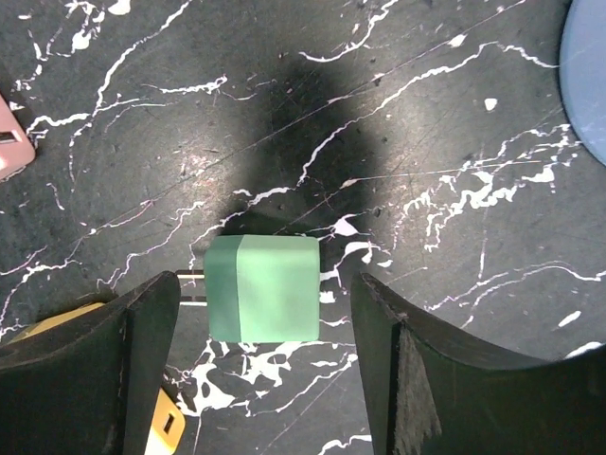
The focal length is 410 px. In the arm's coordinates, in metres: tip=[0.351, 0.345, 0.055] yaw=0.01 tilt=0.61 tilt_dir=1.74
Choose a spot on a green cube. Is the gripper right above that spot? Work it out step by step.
Green cube: pixel (261, 267)
Spot straight below the gripper: (266, 270)
Error right in the image ~ -0.001 m
Error up in the image ~ 0.001 m
Image right, in the arm's axes = (cos(yaw), sin(yaw)) = (cos(0.01), sin(0.01)) = (1.000, 0.010)
Image up, in the arm's axes = (-sin(yaw), cos(yaw)) = (-0.010, 1.000)
Move = error right * image right + error up * image up = -0.001 * (1.000, 0.010) + 0.001 * (-0.010, 1.000) = (-0.001, 0.001) m
Target = tip + move = (0.351, 0.345) + (-0.001, 0.001) = (0.350, 0.346) m
Distance to move = sqrt((-0.001)**2 + 0.001**2) = 0.001 m
Lined up (within 0.02 m)? 0.001 < 0.02, so yes
